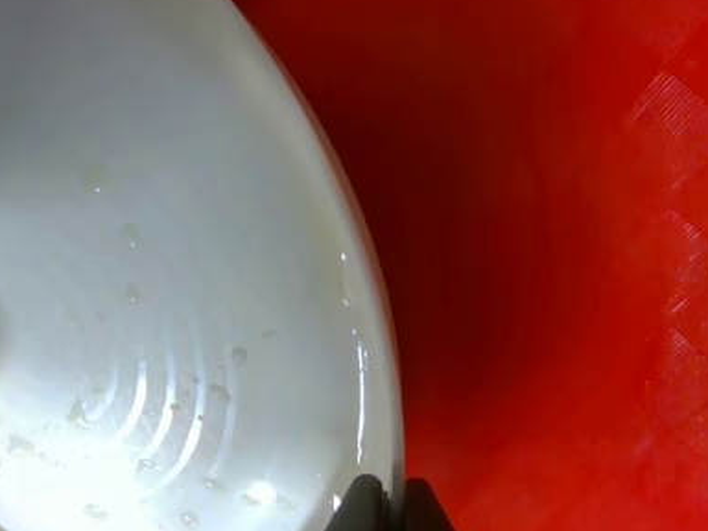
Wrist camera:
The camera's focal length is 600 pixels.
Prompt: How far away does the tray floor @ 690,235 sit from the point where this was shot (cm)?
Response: 8.1

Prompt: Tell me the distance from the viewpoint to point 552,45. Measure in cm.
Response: 8.2

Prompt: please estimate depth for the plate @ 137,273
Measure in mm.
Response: 118

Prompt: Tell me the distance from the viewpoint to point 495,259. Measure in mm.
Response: 93

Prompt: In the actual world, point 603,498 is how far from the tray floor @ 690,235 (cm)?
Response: 4.6

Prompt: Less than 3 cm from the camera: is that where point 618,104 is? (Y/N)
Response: N

